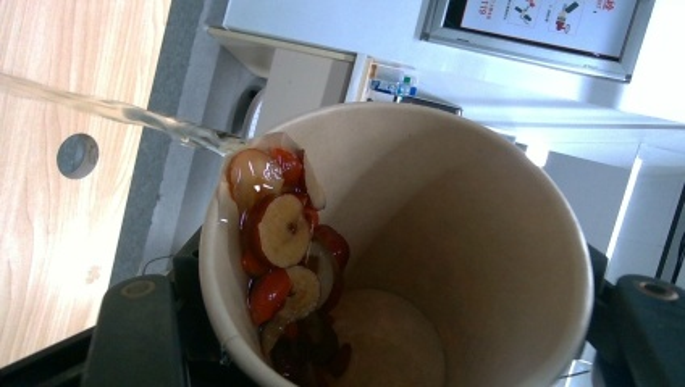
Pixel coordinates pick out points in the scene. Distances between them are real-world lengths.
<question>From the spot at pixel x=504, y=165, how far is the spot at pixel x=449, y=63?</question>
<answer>about 1433 mm</answer>
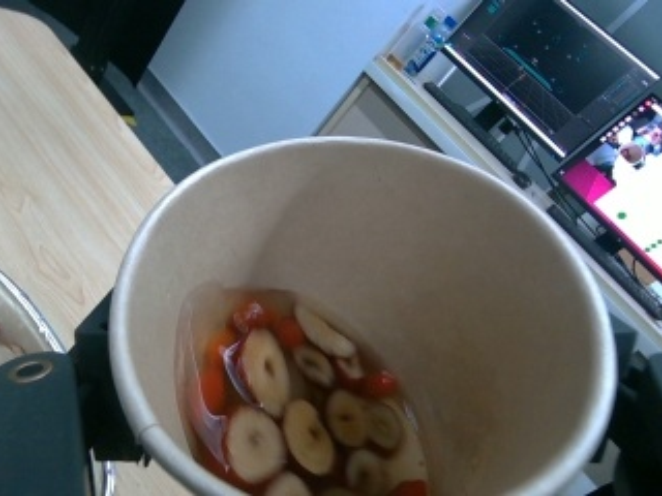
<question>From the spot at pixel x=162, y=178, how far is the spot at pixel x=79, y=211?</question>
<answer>about 128 mm</answer>
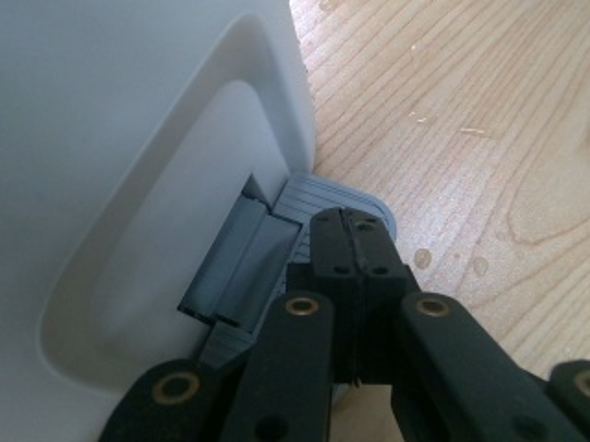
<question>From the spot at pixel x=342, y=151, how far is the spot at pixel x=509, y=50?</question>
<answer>about 77 mm</answer>
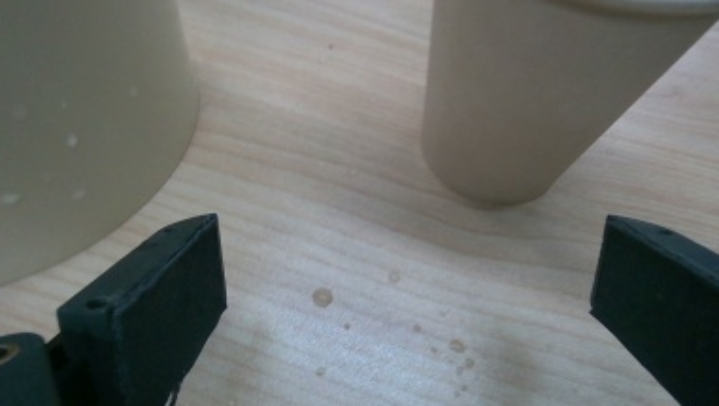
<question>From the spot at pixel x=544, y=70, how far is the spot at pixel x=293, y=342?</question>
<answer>about 96 mm</answer>
